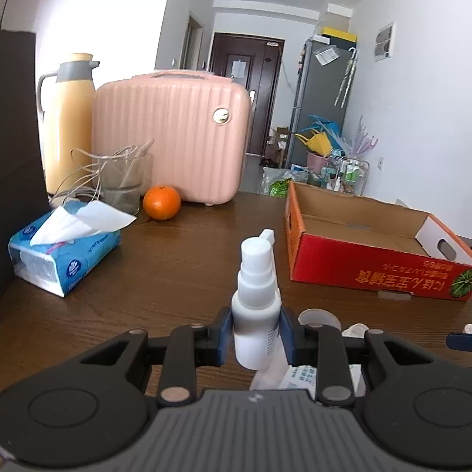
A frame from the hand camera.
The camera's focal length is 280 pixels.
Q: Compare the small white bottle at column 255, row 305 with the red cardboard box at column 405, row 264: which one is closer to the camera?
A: Comparing the small white bottle at column 255, row 305 and the red cardboard box at column 405, row 264, the smaller distance from the camera belongs to the small white bottle.
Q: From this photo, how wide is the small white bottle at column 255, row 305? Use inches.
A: The small white bottle at column 255, row 305 is roughly 1.0 inches across.
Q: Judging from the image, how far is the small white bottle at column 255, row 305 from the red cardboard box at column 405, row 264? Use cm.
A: The vector from the small white bottle at column 255, row 305 to the red cardboard box at column 405, row 264 has a length of 27.9 centimeters.
